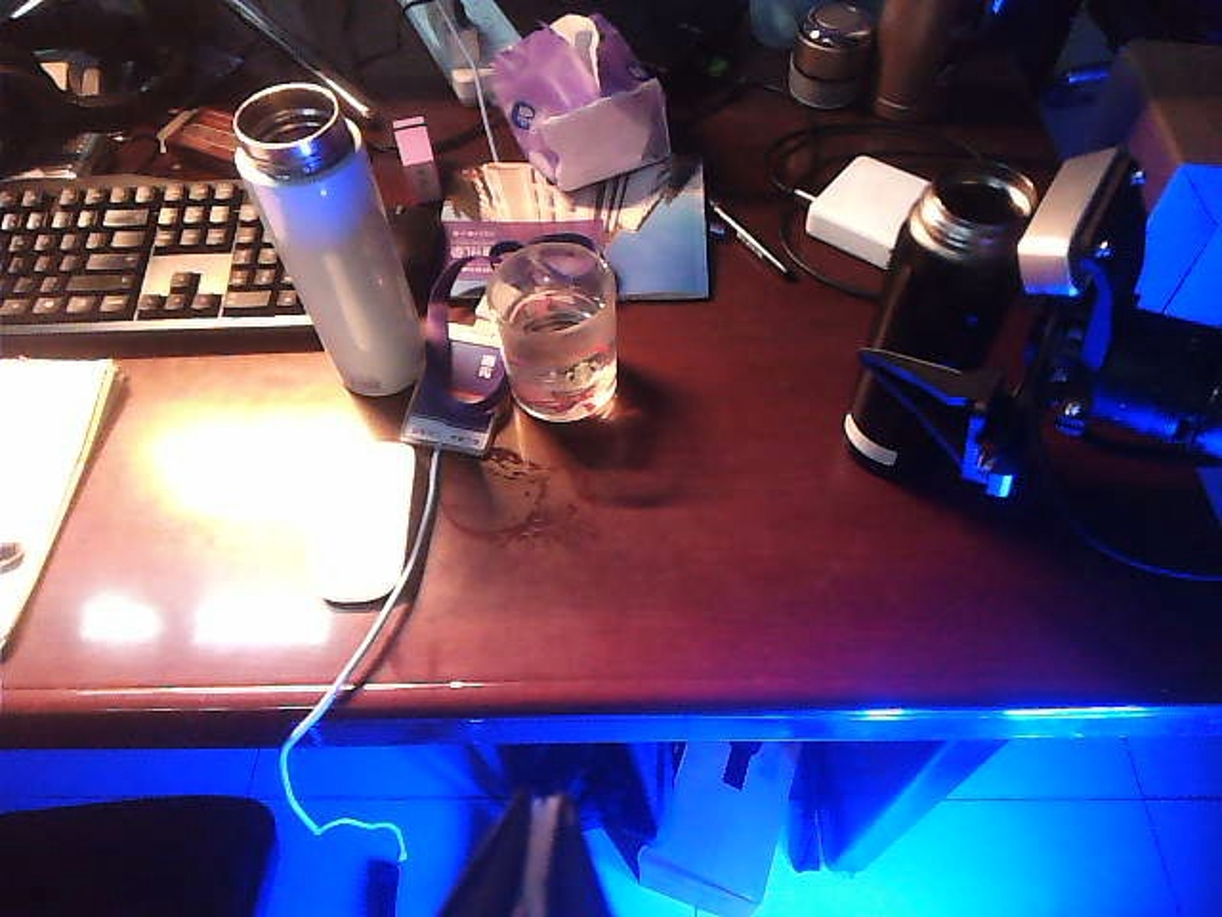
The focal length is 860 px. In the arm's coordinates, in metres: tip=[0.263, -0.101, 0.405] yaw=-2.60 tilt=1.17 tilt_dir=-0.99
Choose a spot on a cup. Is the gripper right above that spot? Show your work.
Cup: at (556, 335)
Where the gripper would land: below the image
Gap right in the image ~ -0.058 m
Gap up in the image ~ 0.340 m
Image right, in the arm's axes = (cos(yaw), sin(yaw)) = (cos(-2.60), sin(-2.60)) = (-0.857, -0.516)
Image up, in the arm's axes = (-sin(yaw), cos(yaw)) = (0.516, -0.857)
Move = gap right * image right + gap up * image up = -0.058 * (-0.857, -0.516) + 0.340 * (0.516, -0.857) = (0.225, -0.261) m
New position = tip + move = (0.263, -0.101) + (0.225, -0.261) = (0.488, -0.362) m
Distance to move = sqrt(0.225**2 + (-0.261)**2) = 0.345 m
Lined up (within 0.02 m)? 0.345 >= 0.02, so no
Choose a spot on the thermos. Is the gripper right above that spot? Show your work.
Thermos: at (946, 325)
Where the gripper would land: below the image
Gap right in the image ~ 0.147 m
Gap up in the image ~ 0.295 m
Image right, in the arm's axes = (cos(yaw), sin(yaw)) = (cos(-2.60), sin(-2.60)) = (-0.857, -0.516)
Image up, in the arm's axes = (-sin(yaw), cos(yaw)) = (0.516, -0.857)
Move = gap right * image right + gap up * image up = 0.147 * (-0.857, -0.516) + 0.295 * (0.516, -0.857) = (0.026, -0.329) m
New position = tip + move = (0.263, -0.101) + (0.026, -0.329) = (0.289, -0.430) m
Distance to move = sqrt(0.026**2 + (-0.329)**2) = 0.330 m
Lined up (within 0.02 m)? 0.330 >= 0.02, so no
